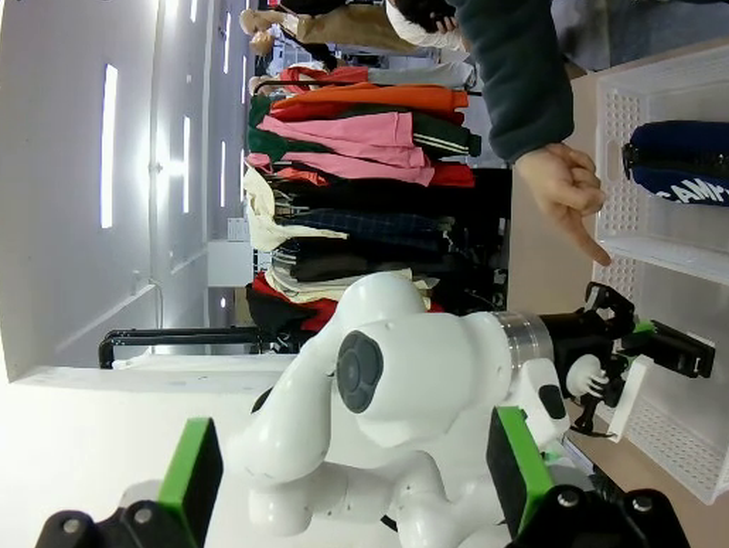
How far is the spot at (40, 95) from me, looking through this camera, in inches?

Looks like 79.9 inches.

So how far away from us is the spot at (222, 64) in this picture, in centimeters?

About 602.3 centimeters from the camera.

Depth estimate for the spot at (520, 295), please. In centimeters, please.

Close to 100.3 centimeters.

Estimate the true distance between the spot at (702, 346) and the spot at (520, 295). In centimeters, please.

I get 56.0 centimeters.

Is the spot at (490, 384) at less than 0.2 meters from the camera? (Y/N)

N

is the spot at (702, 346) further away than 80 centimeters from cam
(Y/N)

N

